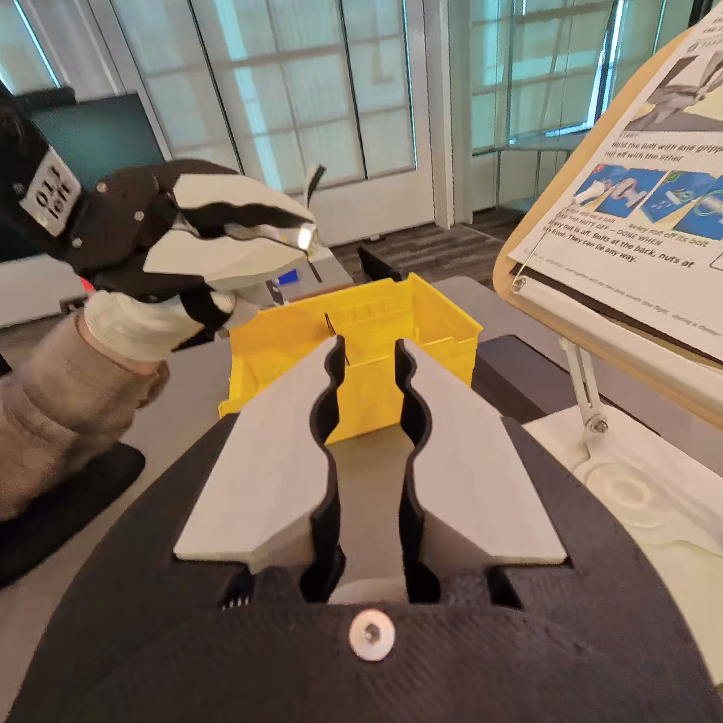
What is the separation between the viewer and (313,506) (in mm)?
70

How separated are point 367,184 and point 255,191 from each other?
17.679 feet

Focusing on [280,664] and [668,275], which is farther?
[668,275]

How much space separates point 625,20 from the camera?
4.701m

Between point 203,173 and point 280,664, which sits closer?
point 280,664

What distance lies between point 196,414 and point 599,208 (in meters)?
0.520

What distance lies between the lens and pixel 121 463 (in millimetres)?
445

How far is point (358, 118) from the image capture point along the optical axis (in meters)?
4.824

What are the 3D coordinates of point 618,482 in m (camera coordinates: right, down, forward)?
(0.222, 0.106, 0.311)

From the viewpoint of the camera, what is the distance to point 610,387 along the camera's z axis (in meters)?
0.430

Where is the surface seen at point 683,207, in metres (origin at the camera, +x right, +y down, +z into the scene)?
(0.197, -0.093, 0.228)

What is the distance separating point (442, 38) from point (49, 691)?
5.622 meters

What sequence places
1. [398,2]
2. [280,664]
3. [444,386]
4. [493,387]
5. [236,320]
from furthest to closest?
[398,2], [493,387], [236,320], [444,386], [280,664]

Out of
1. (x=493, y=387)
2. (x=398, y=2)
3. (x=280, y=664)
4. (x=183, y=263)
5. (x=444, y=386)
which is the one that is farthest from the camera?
(x=398, y=2)

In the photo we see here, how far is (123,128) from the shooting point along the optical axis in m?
3.019

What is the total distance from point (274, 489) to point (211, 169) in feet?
0.733

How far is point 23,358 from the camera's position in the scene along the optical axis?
12.719 feet

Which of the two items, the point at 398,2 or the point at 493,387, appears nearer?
the point at 493,387

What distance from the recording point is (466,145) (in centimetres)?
483.2

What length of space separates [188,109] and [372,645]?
5.460 metres

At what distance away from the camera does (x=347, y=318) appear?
57.0 centimetres

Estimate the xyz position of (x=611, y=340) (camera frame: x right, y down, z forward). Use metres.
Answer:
(0.142, -0.011, 0.209)

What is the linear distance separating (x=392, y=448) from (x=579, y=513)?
0.350 metres
